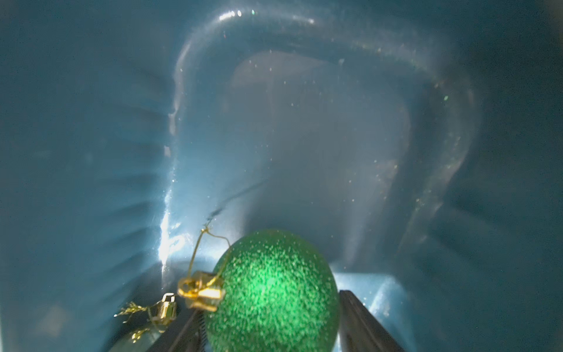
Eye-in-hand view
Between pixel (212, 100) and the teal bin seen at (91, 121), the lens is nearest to the teal bin seen at (91, 121).
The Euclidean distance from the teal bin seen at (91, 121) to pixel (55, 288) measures 0.06 m.
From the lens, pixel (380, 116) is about 0.09 m away.
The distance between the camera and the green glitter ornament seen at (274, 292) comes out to 0.07 m.
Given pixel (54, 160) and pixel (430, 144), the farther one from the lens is pixel (430, 144).
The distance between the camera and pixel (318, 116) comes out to 0.10 m.
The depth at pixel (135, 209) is 0.10 m.
